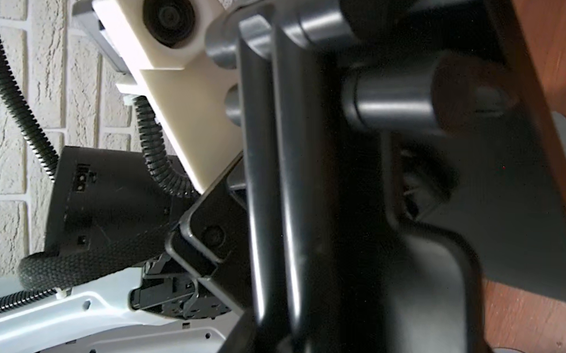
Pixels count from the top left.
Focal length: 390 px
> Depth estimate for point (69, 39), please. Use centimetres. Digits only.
64.0
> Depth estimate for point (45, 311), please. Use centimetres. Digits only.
33.6
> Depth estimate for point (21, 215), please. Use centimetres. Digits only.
77.2
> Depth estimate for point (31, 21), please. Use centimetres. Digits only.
61.6
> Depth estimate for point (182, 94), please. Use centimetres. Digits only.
16.9
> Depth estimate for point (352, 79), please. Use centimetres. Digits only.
7.1
